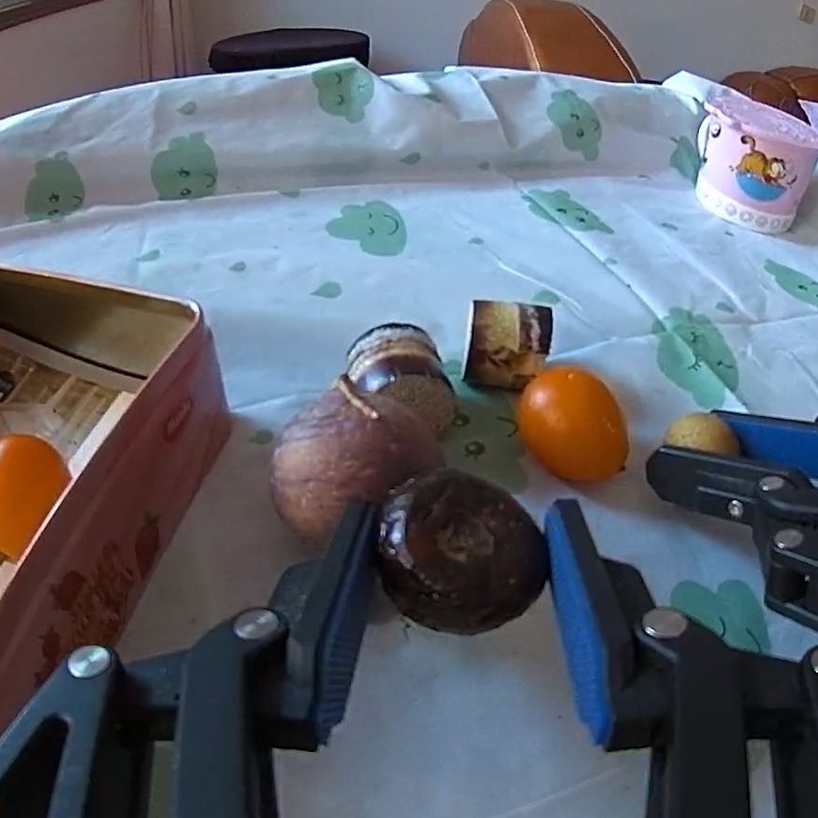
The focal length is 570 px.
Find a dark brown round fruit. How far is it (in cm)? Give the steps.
Pixel: (457, 548)
Edges: (432, 472), (486, 632)
Span in the image = √((486 - 432)² + (632 - 472)²) = 169 px
True span ≈ 3.4 cm
Depth = focal length · true span / span in the image = 570 · 3.4 / 169 = 11.5 cm
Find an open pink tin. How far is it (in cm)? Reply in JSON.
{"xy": [107, 481], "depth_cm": 11.9}
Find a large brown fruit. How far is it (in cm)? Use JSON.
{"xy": [336, 462], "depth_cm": 12.9}
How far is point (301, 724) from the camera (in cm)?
6.2
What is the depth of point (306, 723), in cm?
6.2
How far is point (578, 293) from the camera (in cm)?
27.2
